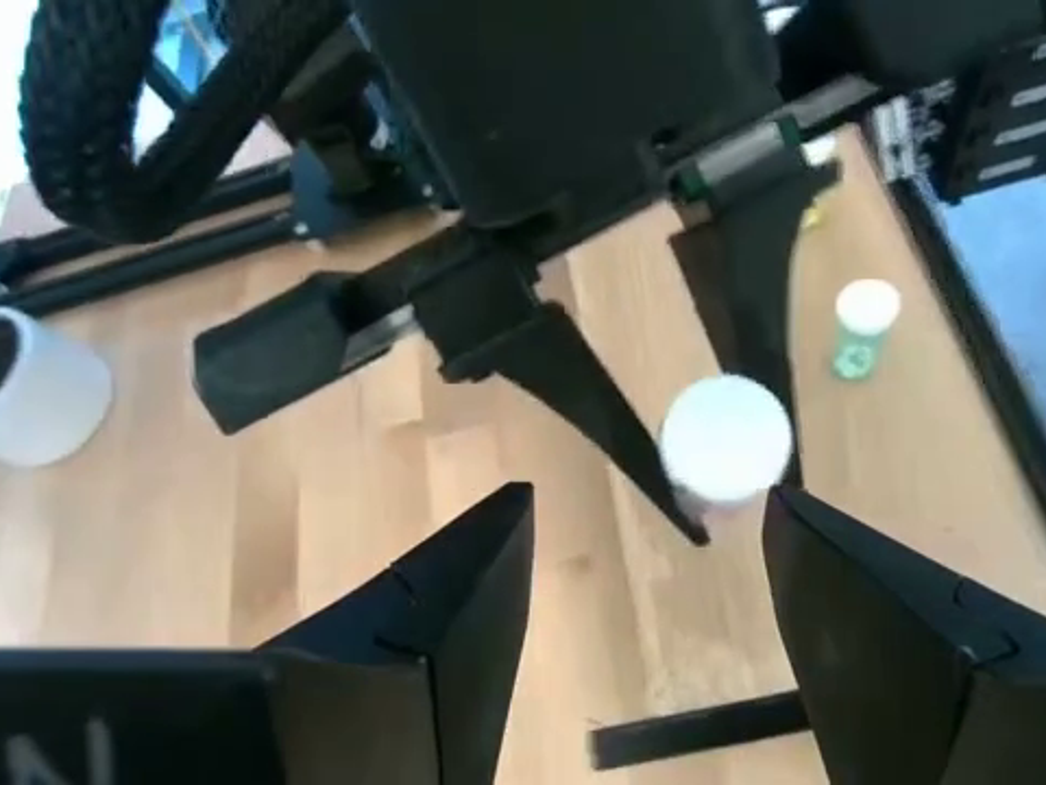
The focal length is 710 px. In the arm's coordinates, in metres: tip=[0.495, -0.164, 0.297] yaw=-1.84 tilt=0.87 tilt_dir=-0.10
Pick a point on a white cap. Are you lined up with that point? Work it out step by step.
White cap: at (726, 435)
Where the gripper would land if lowered straight down: (719, 700)
Gap right in the image ~ 0.013 m
Gap up in the image ~ 0.028 m
Image right, in the arm's axes = (cos(yaw), sin(yaw)) = (cos(-1.84), sin(-1.84)) = (-0.266, -0.964)
Image up, in the arm's axes = (-sin(yaw), cos(yaw)) = (0.964, -0.266)
Move = gap right * image right + gap up * image up = 0.013 * (-0.266, -0.964) + 0.028 * (0.964, -0.266) = (0.024, -0.020) m
Target = tip + move = (0.495, -0.164) + (0.024, -0.020) = (0.519, -0.184) m
Length of the move = sqrt(0.024**2 + (-0.020)**2) = 0.031 m
Lined up (within 0.02 m)? 0.031 >= 0.02, so no
